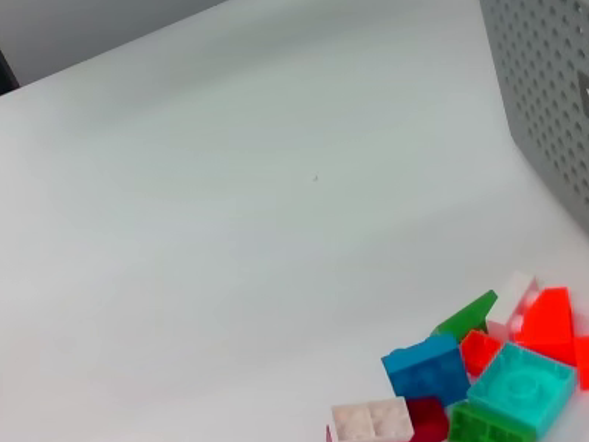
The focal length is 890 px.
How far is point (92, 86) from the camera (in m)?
0.73
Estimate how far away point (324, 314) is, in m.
0.45
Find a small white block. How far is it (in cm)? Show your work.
Position in the image: (518, 293)
Opposite edges: (491, 334), (529, 276)
Size in the image = √((529 - 491)² + (334 - 276)²) = 69 px
Real size ≈ 3.3 cm
Depth = focal length × real size / size in the image = 890 × 3.3 / 69 = 42.6 cm
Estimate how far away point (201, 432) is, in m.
0.41
